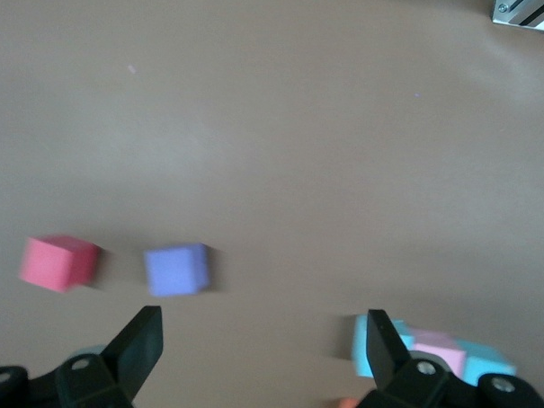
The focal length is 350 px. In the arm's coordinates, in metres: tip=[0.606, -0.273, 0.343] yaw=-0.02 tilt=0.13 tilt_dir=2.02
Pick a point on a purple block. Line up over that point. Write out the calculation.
Purple block: at (177, 269)
Where the gripper would land: (295, 246)
Gap right in the image ~ -0.154 m
Gap up in the image ~ -0.023 m
Image right, in the arm's axes = (cos(yaw), sin(yaw)) = (cos(-0.02), sin(-0.02)) = (1.000, -0.020)
Image up, in the arm's axes = (-sin(yaw), cos(yaw)) = (0.020, 1.000)
Move = gap right * image right + gap up * image up = -0.154 * (1.000, -0.020) + (-0.023) * (0.020, 1.000) = (-0.154, -0.020) m
New position = tip + move = (0.606, -0.273) + (-0.154, -0.020) = (0.452, -0.293) m
Length of the move = sqrt((-0.154)**2 + (-0.020)**2) = 0.155 m
Lined up before the move (within 0.02 m)? 0.155 >= 0.02, so no
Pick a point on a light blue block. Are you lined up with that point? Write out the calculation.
Light blue block: at (485, 359)
Where the gripper would land: (295, 246)
Gap right in the image ~ 0.237 m
Gap up in the image ~ -0.138 m
Image right, in the arm's axes = (cos(yaw), sin(yaw)) = (cos(-0.02), sin(-0.02)) = (1.000, -0.020)
Image up, in the arm's axes = (-sin(yaw), cos(yaw)) = (0.020, 1.000)
Move = gap right * image right + gap up * image up = 0.237 * (1.000, -0.020) + (-0.138) * (0.020, 1.000) = (0.234, -0.143) m
New position = tip + move = (0.606, -0.273) + (0.234, -0.143) = (0.840, -0.416) m
Length of the move = sqrt(0.234**2 + (-0.143)**2) = 0.274 m
Lined up (within 0.02 m)? 0.274 >= 0.02, so no
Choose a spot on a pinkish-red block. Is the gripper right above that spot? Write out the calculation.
Pinkish-red block: at (59, 263)
Where the gripper would land: (295, 246)
Gap right in the image ~ -0.320 m
Gap up in the image ~ -0.014 m
Image right, in the arm's axes = (cos(yaw), sin(yaw)) = (cos(-0.02), sin(-0.02)) = (1.000, -0.020)
Image up, in the arm's axes = (-sin(yaw), cos(yaw)) = (0.020, 1.000)
Move = gap right * image right + gap up * image up = -0.320 * (1.000, -0.020) + (-0.014) * (0.020, 1.000) = (-0.320, -0.008) m
New position = tip + move = (0.606, -0.273) + (-0.320, -0.008) = (0.286, -0.281) m
Length of the move = sqrt((-0.320)**2 + (-0.008)**2) = 0.320 m
Lined up (within 0.02 m)? 0.320 >= 0.02, so no
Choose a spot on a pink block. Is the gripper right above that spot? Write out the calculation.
Pink block: at (434, 342)
Where the gripper would land: (295, 246)
Gap right in the image ~ 0.181 m
Gap up in the image ~ -0.124 m
Image right, in the arm's axes = (cos(yaw), sin(yaw)) = (cos(-0.02), sin(-0.02)) = (1.000, -0.020)
Image up, in the arm's axes = (-sin(yaw), cos(yaw)) = (0.020, 1.000)
Move = gap right * image right + gap up * image up = 0.181 * (1.000, -0.020) + (-0.124) * (0.020, 1.000) = (0.179, -0.128) m
New position = tip + move = (0.606, -0.273) + (0.179, -0.128) = (0.785, -0.401) m
Length of the move = sqrt(0.179**2 + (-0.128)**2) = 0.220 m
Lined up (within 0.02 m)? 0.220 >= 0.02, so no
